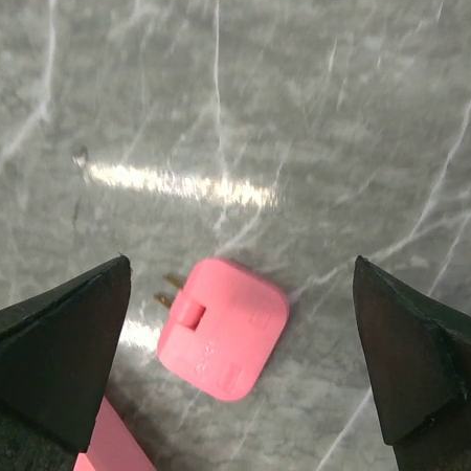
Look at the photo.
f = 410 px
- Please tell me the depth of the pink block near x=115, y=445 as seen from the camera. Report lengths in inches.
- The pink block near x=115, y=445 sits about 8.2 inches away.
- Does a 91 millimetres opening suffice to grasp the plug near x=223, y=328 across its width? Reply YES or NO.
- YES
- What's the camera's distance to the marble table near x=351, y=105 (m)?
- Its depth is about 0.219 metres.
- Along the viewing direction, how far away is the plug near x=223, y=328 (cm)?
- Maybe 21.2 centimetres.
